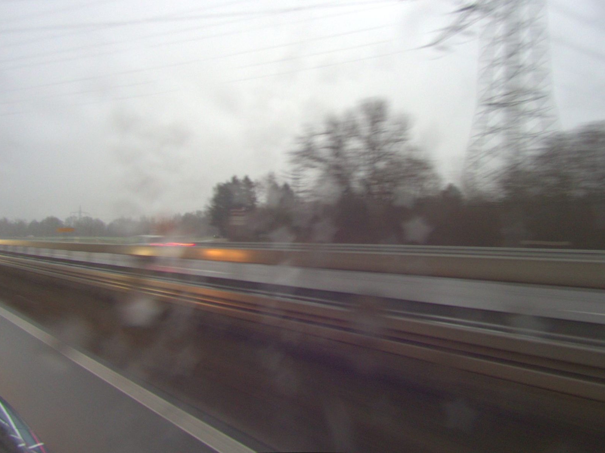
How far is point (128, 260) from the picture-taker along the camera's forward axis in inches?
290

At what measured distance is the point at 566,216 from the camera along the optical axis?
23.6 m

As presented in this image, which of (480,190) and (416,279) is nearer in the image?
(416,279)

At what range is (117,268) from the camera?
27.8ft

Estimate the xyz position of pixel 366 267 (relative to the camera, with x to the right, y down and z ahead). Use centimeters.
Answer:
(59, 37, 349)

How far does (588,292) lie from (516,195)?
26081mm

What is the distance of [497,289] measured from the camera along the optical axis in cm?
276

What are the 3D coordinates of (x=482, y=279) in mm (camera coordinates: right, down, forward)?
(1400, 401, 2920)

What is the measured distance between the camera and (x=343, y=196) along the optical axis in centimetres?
4268

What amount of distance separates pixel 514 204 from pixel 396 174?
45.3ft

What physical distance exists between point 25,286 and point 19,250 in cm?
356

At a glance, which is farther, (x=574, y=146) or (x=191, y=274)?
(x=574, y=146)

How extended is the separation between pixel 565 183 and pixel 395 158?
16502 millimetres

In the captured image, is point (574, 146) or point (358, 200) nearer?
point (574, 146)

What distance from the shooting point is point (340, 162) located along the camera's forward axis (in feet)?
139

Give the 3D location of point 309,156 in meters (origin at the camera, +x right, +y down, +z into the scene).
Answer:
(0.79, -7.25, 40.02)

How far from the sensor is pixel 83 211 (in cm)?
4677

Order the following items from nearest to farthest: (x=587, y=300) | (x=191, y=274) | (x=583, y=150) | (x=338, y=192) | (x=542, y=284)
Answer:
(x=587, y=300), (x=542, y=284), (x=191, y=274), (x=583, y=150), (x=338, y=192)

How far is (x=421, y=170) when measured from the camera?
40707 mm

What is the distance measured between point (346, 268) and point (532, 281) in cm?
157

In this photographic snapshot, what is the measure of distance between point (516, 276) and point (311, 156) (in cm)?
3825

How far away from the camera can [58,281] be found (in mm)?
11880

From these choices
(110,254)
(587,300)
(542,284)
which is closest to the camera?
(587,300)
